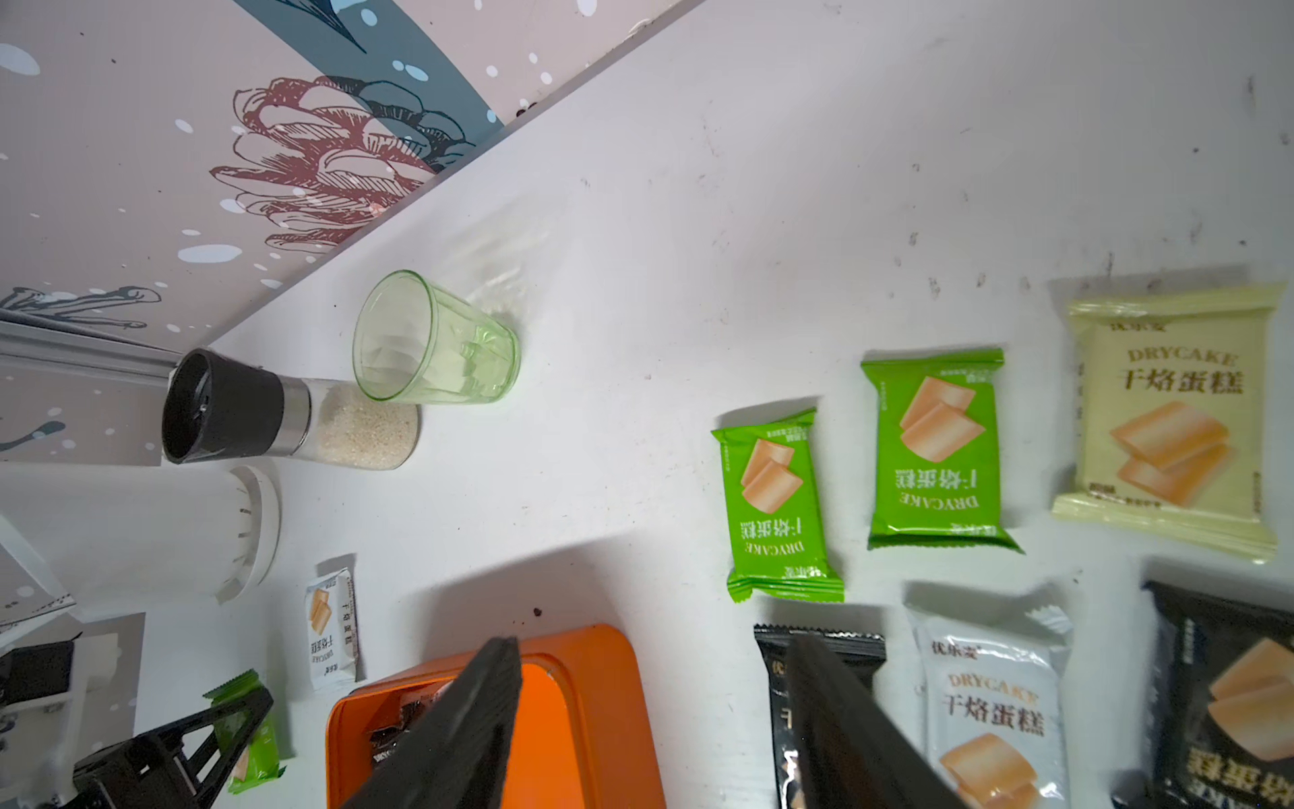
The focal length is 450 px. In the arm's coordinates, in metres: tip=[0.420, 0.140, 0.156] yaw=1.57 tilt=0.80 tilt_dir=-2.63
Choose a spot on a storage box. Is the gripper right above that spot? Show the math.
Storage box: at (602, 700)
Going straight down, the gripper lands at: (776, 576)
Gap right in the picture ≈ -0.080 m
Gap up in the picture ≈ -0.055 m
Picture right, in the arm's axes = (cos(yaw), sin(yaw)) = (cos(1.57), sin(1.57)) = (0.001, 1.000)
Picture up, in the arm's axes = (-sin(yaw), cos(yaw)) = (-1.000, 0.001)
Move = gap right × picture right + gap up × picture up = -0.080 × (0.001, 1.000) + (-0.055) × (-1.000, 0.001) = (0.055, -0.080) m
Target = tip + move = (0.420, 0.140) + (0.055, -0.080) = (0.475, 0.060) m
Length of the move = √(0.055² + (-0.080)²) = 0.097 m
Lined up (within 0.02 m)? 0.097 ≥ 0.02, so no
